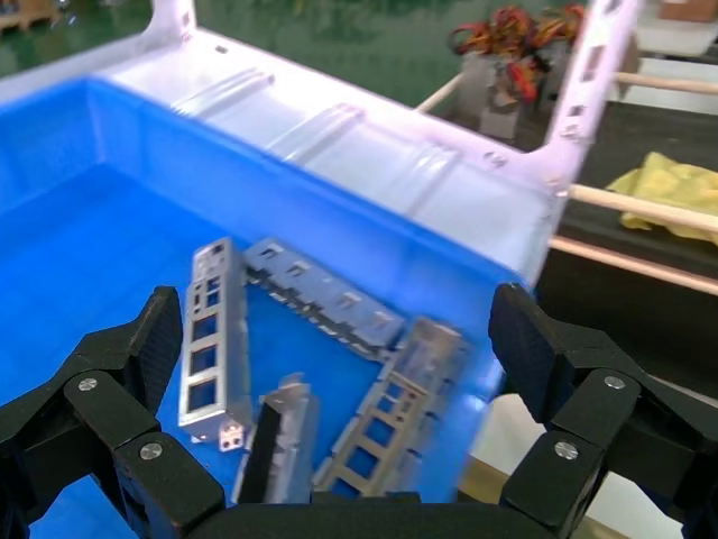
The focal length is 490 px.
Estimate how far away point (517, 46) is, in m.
1.22
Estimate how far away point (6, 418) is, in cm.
9.7
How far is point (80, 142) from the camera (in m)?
0.39
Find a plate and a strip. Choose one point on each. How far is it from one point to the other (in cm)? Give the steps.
Plate: at (324, 297), depth ~ 31.0 cm
Strip: at (276, 450), depth ~ 22.9 cm
Difference in the image plane ~ 7.3 cm
Depth difference = 31.0 - 22.9 = 8.1 cm
Straight-line distance = sqrt(difference in the image plane**2 + depth difference**2) = sqrt(7.3**2 + 8.1**2) = 10.9 cm
